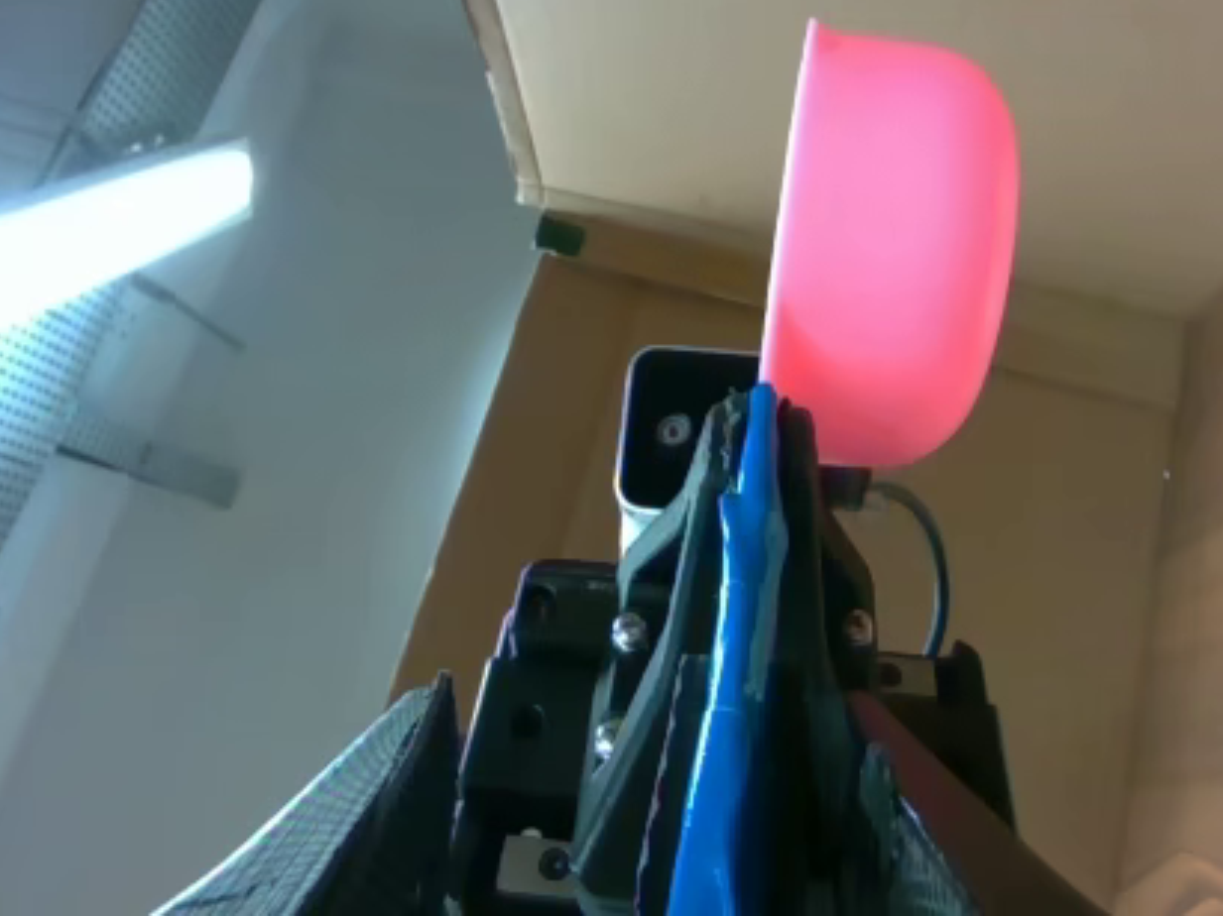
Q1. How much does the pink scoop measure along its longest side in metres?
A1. About 0.066 meters.

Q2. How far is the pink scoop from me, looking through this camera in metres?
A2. About 0.140 meters.

